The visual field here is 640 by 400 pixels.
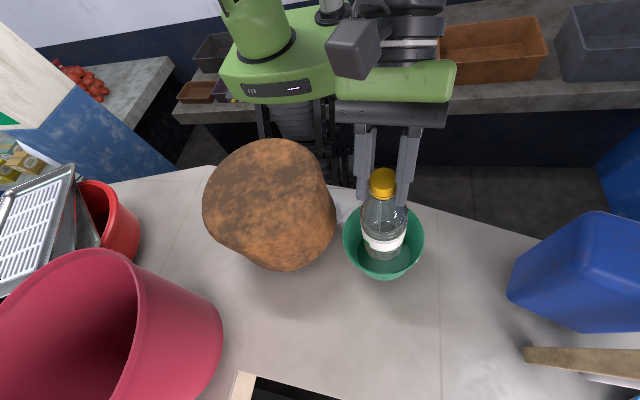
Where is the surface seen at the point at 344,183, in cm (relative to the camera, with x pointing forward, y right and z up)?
(115.3, 11.0, 7.4)

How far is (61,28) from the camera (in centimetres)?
176.9

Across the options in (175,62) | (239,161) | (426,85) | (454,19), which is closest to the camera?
(426,85)

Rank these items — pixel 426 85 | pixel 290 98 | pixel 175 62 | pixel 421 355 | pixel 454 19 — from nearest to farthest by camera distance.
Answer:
pixel 426 85 → pixel 421 355 → pixel 290 98 → pixel 454 19 → pixel 175 62

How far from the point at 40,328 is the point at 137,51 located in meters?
2.084

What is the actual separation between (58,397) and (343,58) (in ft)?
2.007

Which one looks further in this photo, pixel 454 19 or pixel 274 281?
pixel 454 19

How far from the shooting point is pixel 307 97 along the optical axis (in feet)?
1.938

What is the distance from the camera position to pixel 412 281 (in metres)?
0.469

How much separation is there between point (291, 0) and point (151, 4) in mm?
858

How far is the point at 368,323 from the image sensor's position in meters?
0.453

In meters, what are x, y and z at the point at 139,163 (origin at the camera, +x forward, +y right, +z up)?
(1.199, -0.841, 0.170)

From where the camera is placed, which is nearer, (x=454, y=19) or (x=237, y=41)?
(x=237, y=41)

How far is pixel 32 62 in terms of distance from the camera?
0.835m

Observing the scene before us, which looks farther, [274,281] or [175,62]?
[175,62]

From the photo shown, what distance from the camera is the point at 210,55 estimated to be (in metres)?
1.475

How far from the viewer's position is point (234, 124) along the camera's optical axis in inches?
57.72

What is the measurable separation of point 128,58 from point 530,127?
2557 mm

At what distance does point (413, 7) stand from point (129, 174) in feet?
4.410

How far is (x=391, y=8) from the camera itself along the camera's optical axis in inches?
7.16

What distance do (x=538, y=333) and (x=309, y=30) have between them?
727 millimetres

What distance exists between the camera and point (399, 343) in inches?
16.88

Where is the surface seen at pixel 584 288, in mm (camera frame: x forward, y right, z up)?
(271, 279, -93)
